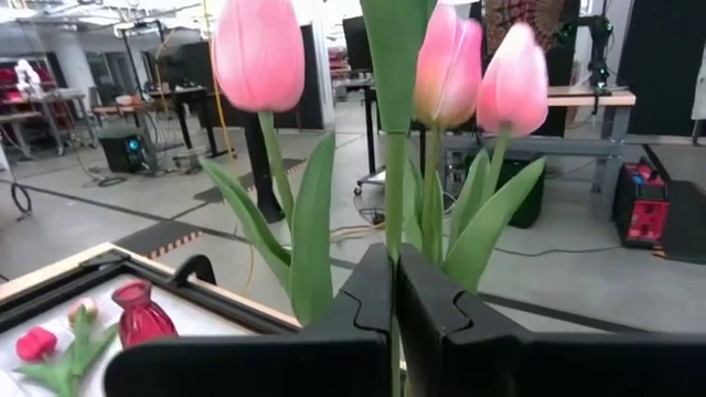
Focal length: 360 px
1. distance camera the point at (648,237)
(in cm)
It's 208.4cm away.
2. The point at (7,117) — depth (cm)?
Somewhere near 481.2cm.
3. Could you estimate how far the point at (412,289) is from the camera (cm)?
Roughly 7.8cm from the viewpoint.
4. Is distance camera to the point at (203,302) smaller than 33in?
yes
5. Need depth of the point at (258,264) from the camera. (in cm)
227.1cm, roughly.
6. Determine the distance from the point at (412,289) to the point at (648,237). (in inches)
Approximately 103.8in.
